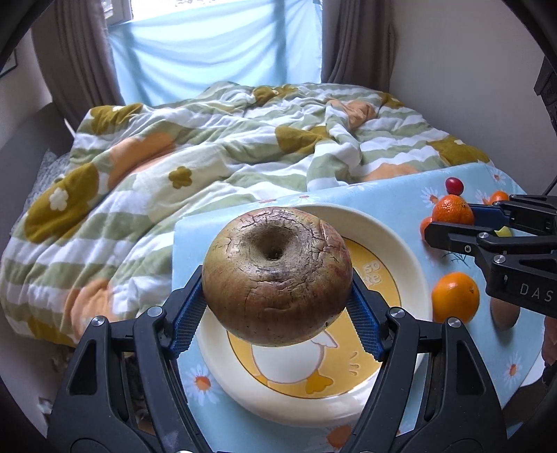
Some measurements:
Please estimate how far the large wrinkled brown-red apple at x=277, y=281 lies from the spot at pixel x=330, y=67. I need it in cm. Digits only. 145.8
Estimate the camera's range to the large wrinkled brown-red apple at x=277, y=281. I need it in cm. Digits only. 7.5
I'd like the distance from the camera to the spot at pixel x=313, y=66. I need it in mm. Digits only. 1213
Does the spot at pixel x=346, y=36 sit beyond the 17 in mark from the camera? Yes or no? yes
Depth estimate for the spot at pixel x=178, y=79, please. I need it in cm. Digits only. 104.3
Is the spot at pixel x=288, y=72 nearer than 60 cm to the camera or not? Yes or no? no
